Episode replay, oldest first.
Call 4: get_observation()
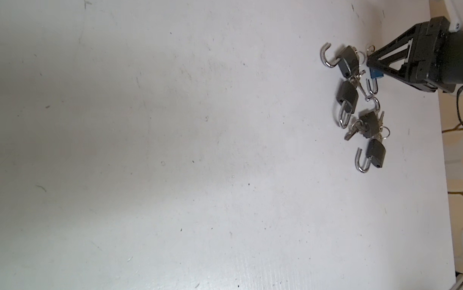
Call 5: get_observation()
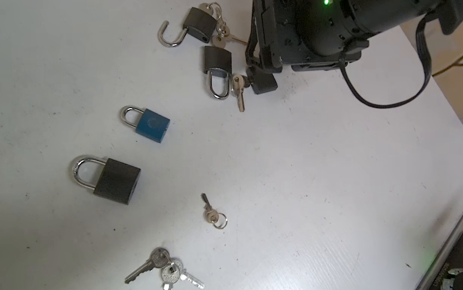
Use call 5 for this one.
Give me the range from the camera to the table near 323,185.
The table near 323,185 sits about 0.300 m away.
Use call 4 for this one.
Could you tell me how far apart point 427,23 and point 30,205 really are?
Best guess: 0.421 m.
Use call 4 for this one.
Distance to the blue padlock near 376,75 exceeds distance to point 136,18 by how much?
It's 0.177 m farther away.
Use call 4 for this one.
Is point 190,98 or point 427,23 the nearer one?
Closer: point 190,98
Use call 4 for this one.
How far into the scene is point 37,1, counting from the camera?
It's 0.181 m away.
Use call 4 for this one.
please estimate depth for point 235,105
It's 0.248 m away.
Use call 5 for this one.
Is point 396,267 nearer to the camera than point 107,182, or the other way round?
That would be point 107,182.
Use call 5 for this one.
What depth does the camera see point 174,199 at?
Approximately 0.247 m.
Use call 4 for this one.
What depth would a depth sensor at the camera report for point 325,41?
Roughly 0.339 m.
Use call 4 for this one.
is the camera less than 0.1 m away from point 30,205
No
